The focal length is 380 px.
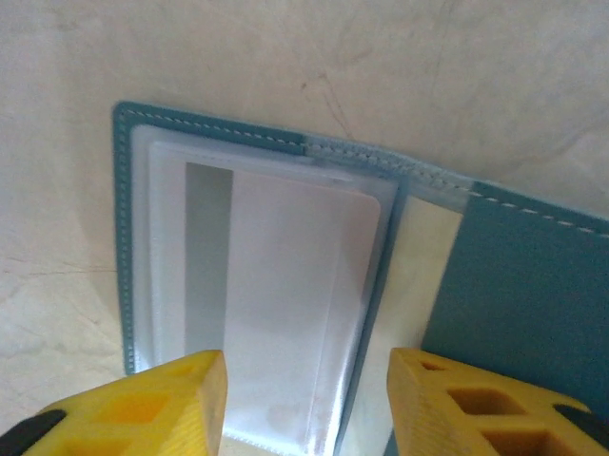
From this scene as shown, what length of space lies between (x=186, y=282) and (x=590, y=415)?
102 millimetres

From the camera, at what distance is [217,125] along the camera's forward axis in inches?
4.02

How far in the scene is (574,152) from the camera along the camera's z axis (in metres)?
0.08

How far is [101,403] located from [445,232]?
80 mm

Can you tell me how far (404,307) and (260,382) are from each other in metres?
0.05

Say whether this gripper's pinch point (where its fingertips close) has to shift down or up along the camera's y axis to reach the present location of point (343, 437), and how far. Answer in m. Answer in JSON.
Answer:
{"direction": "down", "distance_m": 0.030}

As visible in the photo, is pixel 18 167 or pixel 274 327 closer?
pixel 274 327

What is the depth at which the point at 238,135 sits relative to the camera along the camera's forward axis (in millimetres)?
100

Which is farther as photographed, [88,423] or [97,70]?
[97,70]

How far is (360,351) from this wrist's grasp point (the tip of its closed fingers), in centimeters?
2.2

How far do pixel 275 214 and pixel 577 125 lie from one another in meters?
0.07

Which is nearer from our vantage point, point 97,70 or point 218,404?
point 218,404

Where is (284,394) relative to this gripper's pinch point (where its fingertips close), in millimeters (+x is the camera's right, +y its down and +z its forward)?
(-6, 16, 23)

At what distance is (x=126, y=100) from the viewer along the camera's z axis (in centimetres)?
11.1

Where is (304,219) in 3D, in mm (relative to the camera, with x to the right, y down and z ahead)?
(1, -2, 98)

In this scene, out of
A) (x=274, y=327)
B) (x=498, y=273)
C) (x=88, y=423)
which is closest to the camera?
(x=88, y=423)

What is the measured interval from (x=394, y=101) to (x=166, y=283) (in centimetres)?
8.8

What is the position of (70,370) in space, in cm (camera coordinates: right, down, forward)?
(-10.4, 6.5, 16.9)

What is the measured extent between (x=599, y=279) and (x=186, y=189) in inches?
3.94

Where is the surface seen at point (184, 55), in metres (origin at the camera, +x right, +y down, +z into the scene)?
(-0.031, -0.047, 0.100)

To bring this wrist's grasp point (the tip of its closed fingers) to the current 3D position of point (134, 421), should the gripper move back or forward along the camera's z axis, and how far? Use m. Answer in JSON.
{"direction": "back", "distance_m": 0.020}

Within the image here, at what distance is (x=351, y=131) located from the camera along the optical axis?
0.300 ft

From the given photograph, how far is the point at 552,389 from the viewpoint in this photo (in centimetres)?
7.8

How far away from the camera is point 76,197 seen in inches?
5.17

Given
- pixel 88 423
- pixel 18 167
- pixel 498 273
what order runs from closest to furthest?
pixel 88 423, pixel 498 273, pixel 18 167

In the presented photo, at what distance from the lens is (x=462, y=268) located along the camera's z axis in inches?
3.43

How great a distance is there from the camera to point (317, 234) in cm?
9.9
